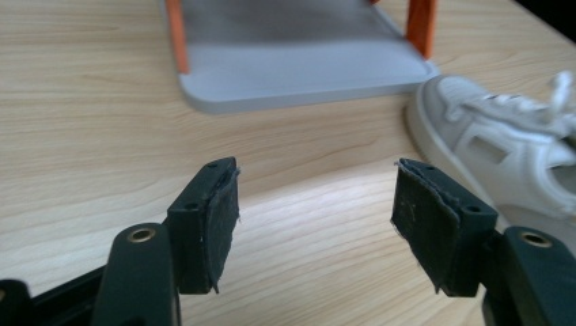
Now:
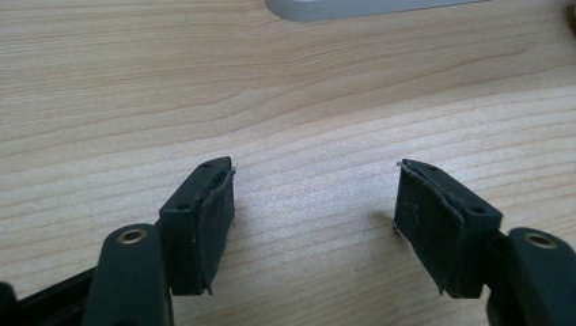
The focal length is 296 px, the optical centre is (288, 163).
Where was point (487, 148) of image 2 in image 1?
[342, 222]
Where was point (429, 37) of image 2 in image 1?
[310, 130]
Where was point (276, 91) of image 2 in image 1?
[187, 179]
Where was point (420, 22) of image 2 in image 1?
[304, 116]
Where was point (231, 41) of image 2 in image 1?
[150, 132]
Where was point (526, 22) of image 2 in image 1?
[377, 118]
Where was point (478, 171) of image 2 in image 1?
[335, 240]
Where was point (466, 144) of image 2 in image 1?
[329, 219]
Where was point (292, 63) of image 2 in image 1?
[202, 153]
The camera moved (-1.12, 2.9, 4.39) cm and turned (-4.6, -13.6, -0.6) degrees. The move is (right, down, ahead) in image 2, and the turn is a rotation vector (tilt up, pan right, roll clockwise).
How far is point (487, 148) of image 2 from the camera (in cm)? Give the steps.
Match in image 1: (342, 222)
Lens distortion: small
Corrected for the turn = (342, 222) rotated by (4.6, 13.6, 0.6) degrees = (418, 202)
Parallax in x = 418 - 487 = -69 px
Pixels from centre = 418 - 288 = 130 px
Depth = (focal length · move right - pixels from centre · move ahead) / parallax = (296 · (-1.12) - 130 · 4.39) / (-69) = (-331.52 - 570.7) / (-69) = -902.22 / (-69) = 13.1 cm
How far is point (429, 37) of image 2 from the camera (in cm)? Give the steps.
Match in image 1: (310, 130)
Lens distortion: small
Corrected for the turn = (310, 130) rotated by (4.6, 13.6, 0.6) degrees = (385, 104)
Parallax in y = 104 - 37 = 67 px
Pixels from centre = 104 - 163 = -59 px
Depth = (focal length · move down - pixels from centre · move ahead) / parallax = (296 · 2.9 - (-59) · 4.39) / 67 = (858.4 - (-259.01)) / 67 = 1117.41 / 67 = 16.7 cm
